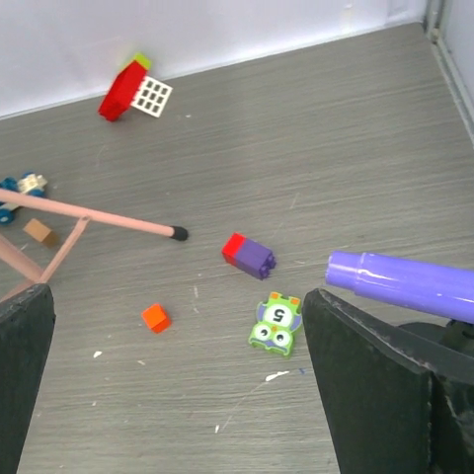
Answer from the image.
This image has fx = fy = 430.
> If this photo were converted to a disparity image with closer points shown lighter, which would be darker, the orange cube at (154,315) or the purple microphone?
the orange cube
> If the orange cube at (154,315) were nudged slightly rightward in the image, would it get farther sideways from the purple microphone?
no
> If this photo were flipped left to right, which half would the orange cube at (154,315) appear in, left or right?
right
